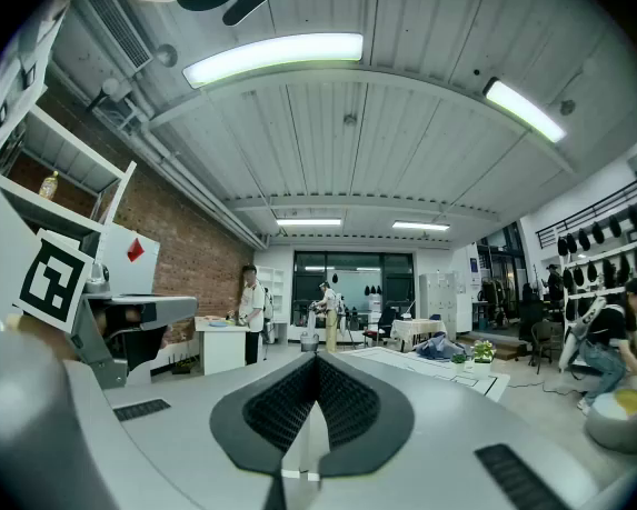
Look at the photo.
Based on this photo, what's the distance between point (x=286, y=273) and point (x=409, y=138)? Give it in centimeters. -> 400
What is the true 3D distance from point (x=409, y=171) to point (x=410, y=182)? Give it in centimeters. -> 27
For the log: distance between point (x=337, y=192) and point (x=176, y=175)? Give it in centimeters. -> 244
How far away does point (x=409, y=138) sit from the point where this was shot? Give it in centimeters. -> 162
Does the gap between the lens and point (x=286, y=273) exceed 990 cm? Return a boolean. -> false
